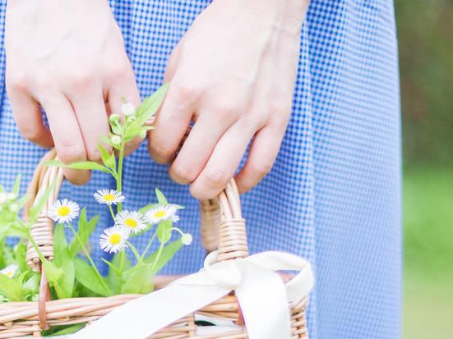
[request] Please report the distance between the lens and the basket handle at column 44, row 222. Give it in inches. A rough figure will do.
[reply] about 28 in
